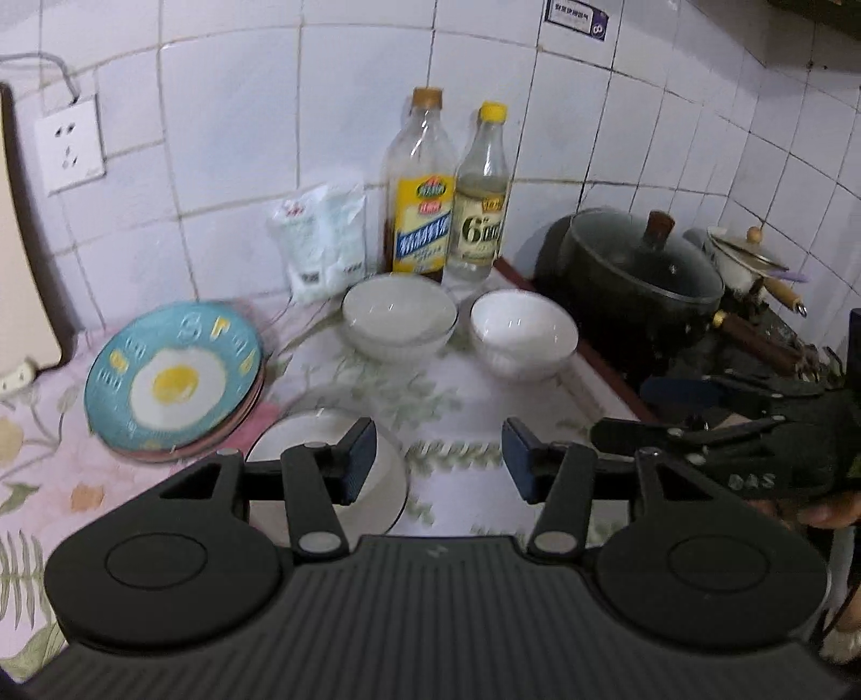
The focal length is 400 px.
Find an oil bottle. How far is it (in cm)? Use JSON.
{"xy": [420, 159], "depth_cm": 42.5}
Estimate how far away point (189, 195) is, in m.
0.377
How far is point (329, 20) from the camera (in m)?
0.317
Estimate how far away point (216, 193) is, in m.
0.392
